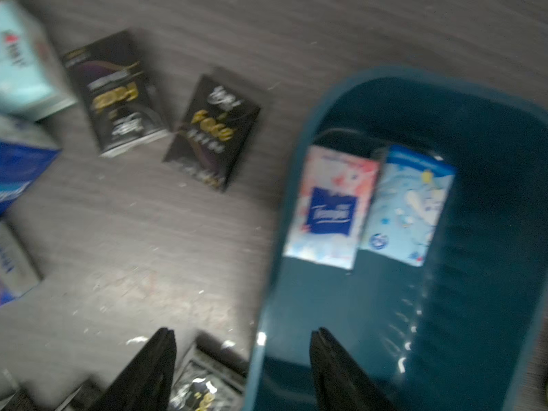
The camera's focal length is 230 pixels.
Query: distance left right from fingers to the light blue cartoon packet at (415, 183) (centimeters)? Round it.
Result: 11 cm right.
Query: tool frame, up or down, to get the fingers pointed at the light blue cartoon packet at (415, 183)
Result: Up.
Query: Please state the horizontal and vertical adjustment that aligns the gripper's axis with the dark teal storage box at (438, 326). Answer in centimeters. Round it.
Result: 15 cm right and 7 cm down.
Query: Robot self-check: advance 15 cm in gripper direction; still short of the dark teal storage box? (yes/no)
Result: No.
